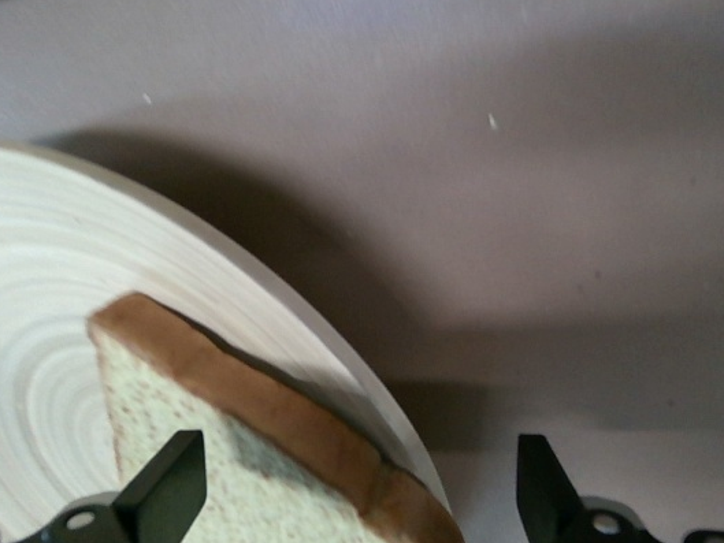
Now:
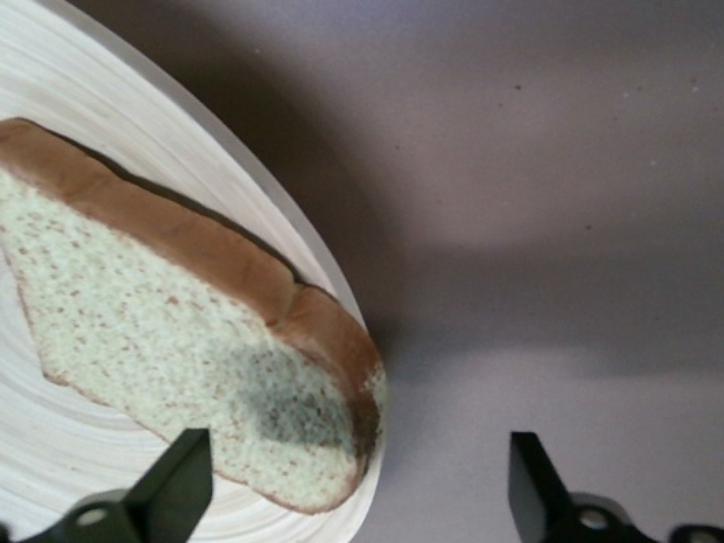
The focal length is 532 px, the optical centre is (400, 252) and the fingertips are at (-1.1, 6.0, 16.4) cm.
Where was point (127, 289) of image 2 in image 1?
[221, 459]
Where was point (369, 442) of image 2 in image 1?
out of view
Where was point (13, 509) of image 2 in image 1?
out of view
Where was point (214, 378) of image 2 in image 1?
out of view
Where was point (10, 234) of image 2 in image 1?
[116, 395]
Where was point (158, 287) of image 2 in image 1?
[252, 463]
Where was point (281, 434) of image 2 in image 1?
out of view
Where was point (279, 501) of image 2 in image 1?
out of view
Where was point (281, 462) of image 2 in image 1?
out of view
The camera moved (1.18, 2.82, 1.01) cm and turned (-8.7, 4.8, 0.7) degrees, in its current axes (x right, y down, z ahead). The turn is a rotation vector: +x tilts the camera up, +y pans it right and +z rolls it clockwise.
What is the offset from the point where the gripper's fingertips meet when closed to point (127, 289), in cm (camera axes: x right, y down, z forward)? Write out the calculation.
Same point in image 1: (221, 459)
Lens distortion: small
Without the rotation = (221, 459) rotated by (8.7, -4.8, -0.7) degrees = (182, 378)
Disparity in y = 378 - 289 = 89 px
Pixels from centre = 378 - 252 = 126 px
Depth = (focal length * move down - pixels from centre * move ahead) / disparity = (532 * 2.82 - 126 * 1.01) / 89 = (1500.24 - 127.26) / 89 = 1372.98 / 89 = 15.4 cm
Right of the camera = (x - centre x) * depth / focal length = (127 - 400) * 15.4 / 532 = -7.9 cm
Down from the camera = (y - centre y) * depth / focal length = (289 - 252) * 15.4 / 532 = 1.1 cm
From the fingertips = (right, down, depth) - fingertips = (-7.9, 1.1, 15.4) - (-1.1, 6.0, 16.4) = (-6.8, -4.9, -1.0) cm
Between the fingers? no
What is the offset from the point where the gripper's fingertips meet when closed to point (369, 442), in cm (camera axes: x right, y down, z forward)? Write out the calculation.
Same point in image 1: out of view, so can't triangulate
Estimated depth ≈ 15.4 cm
Right of the camera = (x - centre x) * depth / focal length = (369 - 400) * 15.4 / 532 = -0.9 cm
Down from the camera = (y - centre y) * depth / focal length = (442 - 252) * 15.4 / 532 = 5.5 cm
From the fingertips = (right, down, depth) - fingertips = (-0.9, 5.5, 15.4) - (-1.1, 6.0, 16.4) = (0.2, -0.5, -1.0) cm
Between the fingers? yes
